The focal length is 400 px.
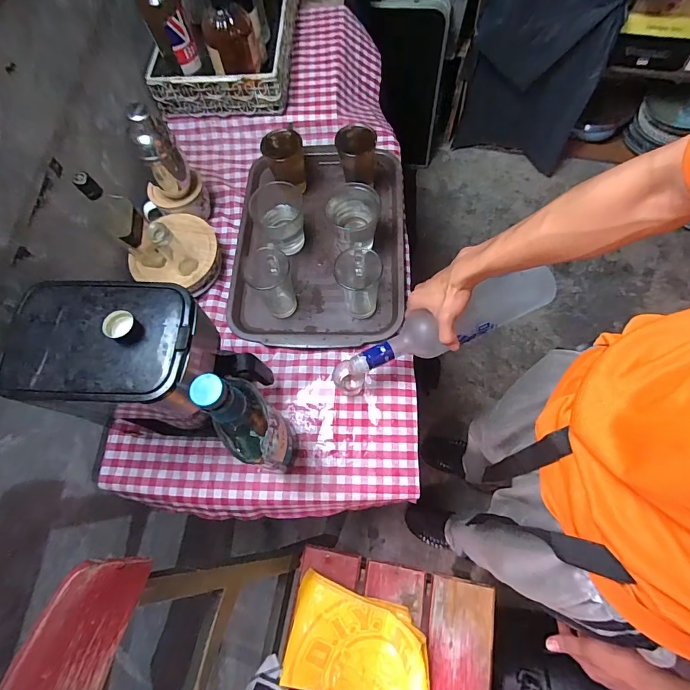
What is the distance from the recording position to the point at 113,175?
0.662m

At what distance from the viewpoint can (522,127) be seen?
4.906 ft

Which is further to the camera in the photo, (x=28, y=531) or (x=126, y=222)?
(x=126, y=222)

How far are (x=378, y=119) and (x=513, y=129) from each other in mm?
943

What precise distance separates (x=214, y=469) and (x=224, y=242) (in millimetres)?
409

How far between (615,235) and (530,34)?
1.170 m

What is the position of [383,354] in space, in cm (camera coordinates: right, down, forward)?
(5.4, 1.3, 56.0)

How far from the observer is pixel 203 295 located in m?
0.701

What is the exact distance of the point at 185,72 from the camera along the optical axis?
75.8 centimetres

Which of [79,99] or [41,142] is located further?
[79,99]

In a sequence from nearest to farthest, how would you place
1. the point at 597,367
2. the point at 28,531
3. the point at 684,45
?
the point at 597,367, the point at 28,531, the point at 684,45

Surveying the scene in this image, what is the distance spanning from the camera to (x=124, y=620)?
17.00 inches

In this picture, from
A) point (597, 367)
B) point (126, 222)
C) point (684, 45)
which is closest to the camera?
point (597, 367)

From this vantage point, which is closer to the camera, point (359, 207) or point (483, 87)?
point (359, 207)

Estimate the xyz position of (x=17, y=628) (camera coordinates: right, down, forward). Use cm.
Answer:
(-39.8, 34.4, 48.4)

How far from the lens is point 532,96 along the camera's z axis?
4.533 feet

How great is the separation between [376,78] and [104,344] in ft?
2.799

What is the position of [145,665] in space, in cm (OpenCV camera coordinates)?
(-36.3, 58.3, 72.5)

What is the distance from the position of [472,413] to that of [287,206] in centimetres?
88.9

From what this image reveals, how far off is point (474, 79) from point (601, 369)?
134.3 cm

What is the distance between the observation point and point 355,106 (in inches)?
33.29

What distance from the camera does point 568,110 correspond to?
141.0cm

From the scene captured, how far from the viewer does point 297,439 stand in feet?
1.994
